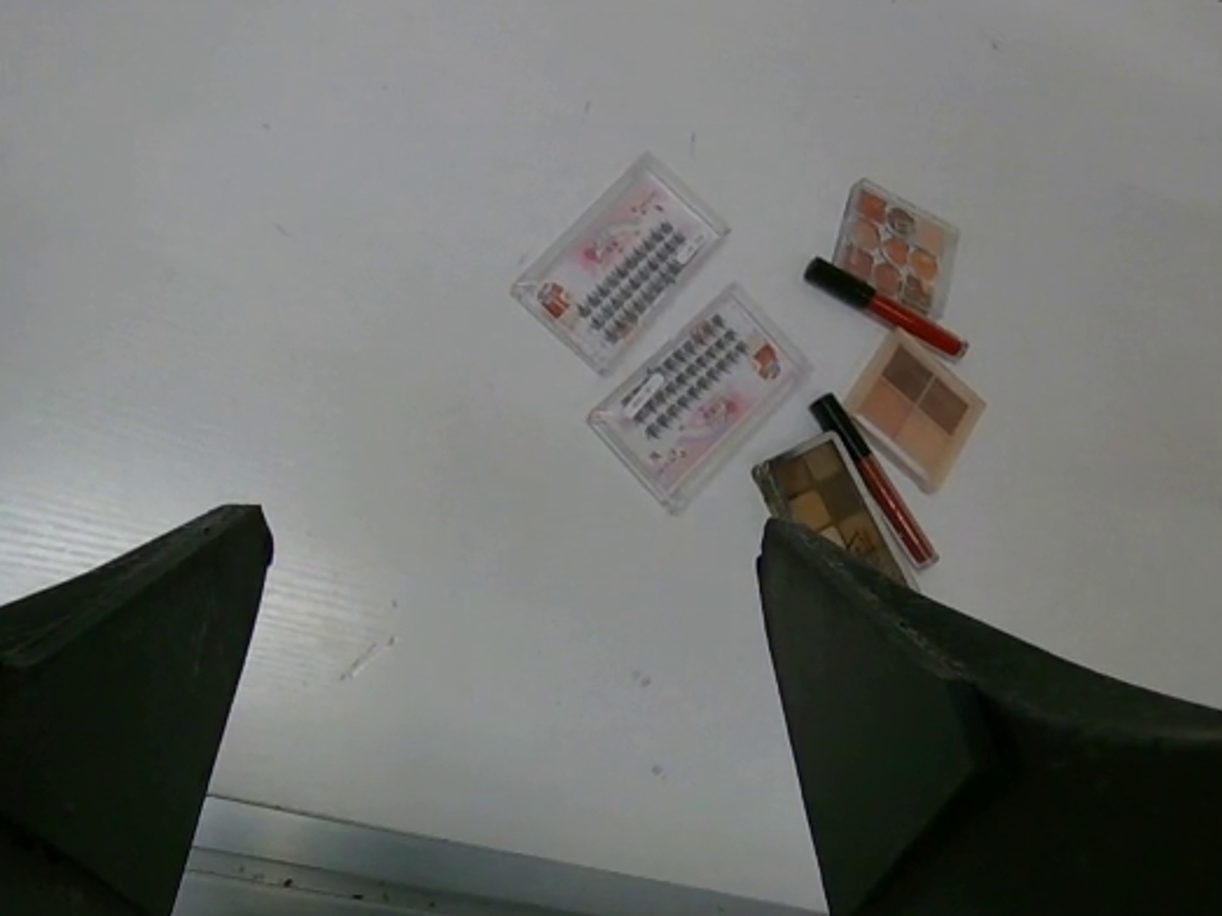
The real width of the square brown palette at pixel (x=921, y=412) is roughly 69 millimetres.
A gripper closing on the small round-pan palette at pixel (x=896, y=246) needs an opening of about 73 millimetres.
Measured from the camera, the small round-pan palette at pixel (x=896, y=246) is 536 millimetres away.
